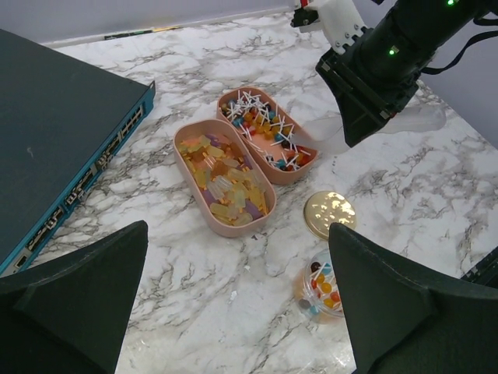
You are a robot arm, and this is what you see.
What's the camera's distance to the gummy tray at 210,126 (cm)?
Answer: 49.3 centimeters.
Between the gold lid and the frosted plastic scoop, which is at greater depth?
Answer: The gold lid.
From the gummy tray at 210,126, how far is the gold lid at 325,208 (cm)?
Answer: 22.5 centimeters.
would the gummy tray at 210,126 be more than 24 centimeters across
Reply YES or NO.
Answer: NO.
